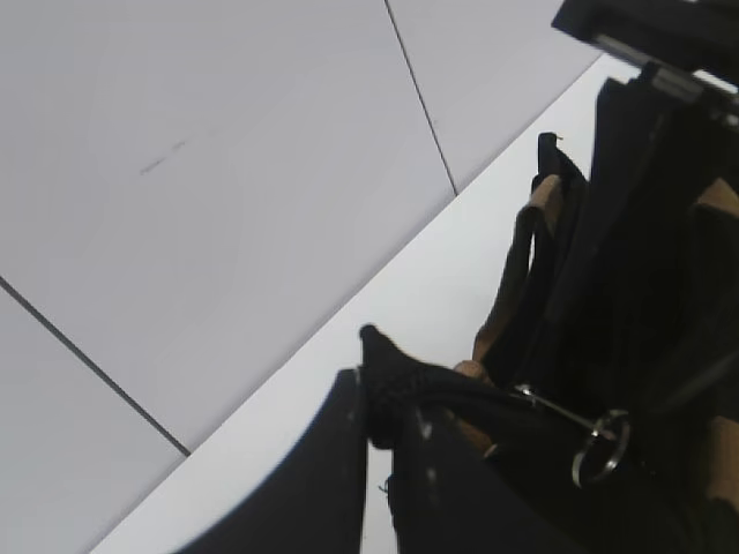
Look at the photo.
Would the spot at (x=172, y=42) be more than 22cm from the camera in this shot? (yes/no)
Yes.

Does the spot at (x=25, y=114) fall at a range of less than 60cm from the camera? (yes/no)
Yes.

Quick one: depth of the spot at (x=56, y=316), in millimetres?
Somewhere near 422mm.

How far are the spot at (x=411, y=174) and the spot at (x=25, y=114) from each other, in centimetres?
It comes to 35.3cm.

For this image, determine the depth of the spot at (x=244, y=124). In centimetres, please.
It's roughly 46.9cm from the lens.

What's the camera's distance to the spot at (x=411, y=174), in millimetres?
Roughly 603mm.

